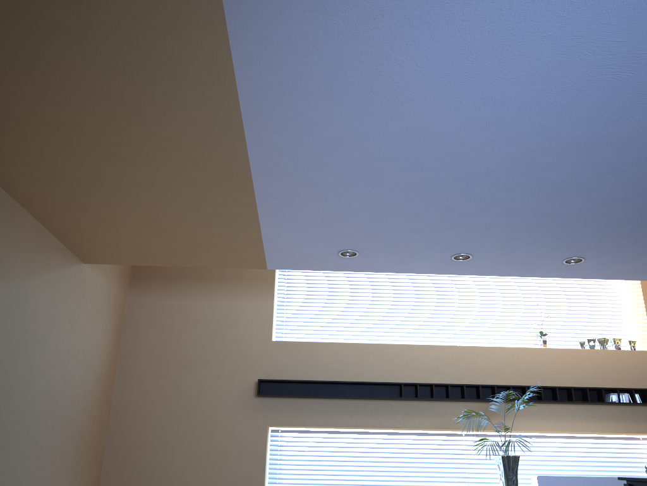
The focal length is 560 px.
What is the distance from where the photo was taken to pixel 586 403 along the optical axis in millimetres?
7572

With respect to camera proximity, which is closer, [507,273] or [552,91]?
[552,91]

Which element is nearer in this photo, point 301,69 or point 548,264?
point 301,69

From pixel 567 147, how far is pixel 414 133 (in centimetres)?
110

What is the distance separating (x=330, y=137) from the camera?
3.81 meters

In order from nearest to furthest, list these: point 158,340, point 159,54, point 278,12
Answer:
1. point 278,12
2. point 159,54
3. point 158,340

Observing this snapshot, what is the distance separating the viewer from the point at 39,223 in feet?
17.4

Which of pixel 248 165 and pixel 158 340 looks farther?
pixel 158 340

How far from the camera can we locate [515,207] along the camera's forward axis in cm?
479

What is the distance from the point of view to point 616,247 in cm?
562

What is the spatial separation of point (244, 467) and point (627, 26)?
6447 millimetres

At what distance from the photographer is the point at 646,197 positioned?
15.0 feet

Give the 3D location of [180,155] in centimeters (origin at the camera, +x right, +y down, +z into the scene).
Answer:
(-104, -74, 408)

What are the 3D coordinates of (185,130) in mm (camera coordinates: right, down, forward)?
(-929, -854, 3767)

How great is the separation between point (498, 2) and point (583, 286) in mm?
7034

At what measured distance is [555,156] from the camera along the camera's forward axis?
3994mm

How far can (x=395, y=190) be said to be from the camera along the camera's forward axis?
14.9ft

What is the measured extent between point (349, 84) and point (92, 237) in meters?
3.51

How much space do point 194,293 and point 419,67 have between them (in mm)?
5694

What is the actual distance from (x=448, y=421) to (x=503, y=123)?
5.05m

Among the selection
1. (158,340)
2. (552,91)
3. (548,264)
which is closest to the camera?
(552,91)

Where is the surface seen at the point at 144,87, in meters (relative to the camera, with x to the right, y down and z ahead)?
(-1.07, -1.01, 3.33)

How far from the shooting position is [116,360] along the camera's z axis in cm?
762
